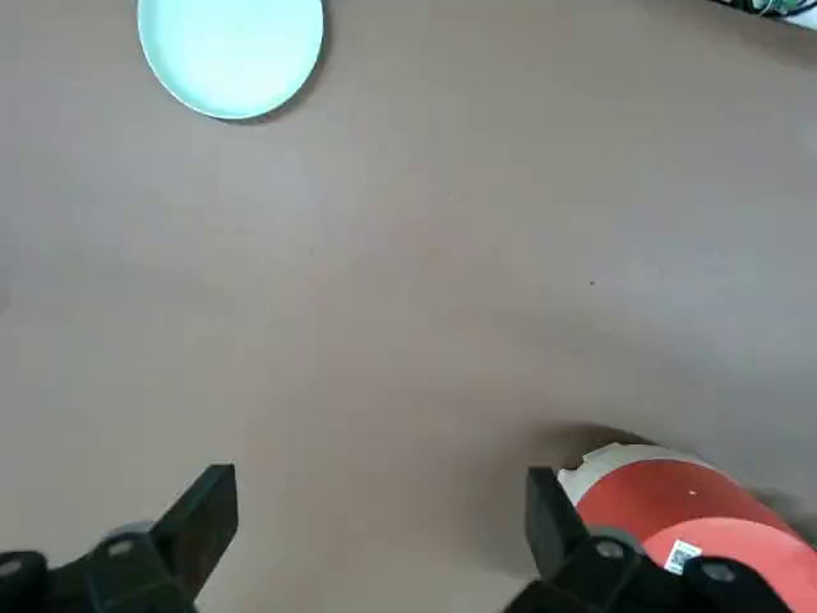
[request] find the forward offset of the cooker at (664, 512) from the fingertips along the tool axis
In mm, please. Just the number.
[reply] 220
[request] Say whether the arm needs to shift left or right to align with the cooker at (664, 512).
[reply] right
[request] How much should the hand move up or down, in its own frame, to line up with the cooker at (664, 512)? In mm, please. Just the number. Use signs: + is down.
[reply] 135
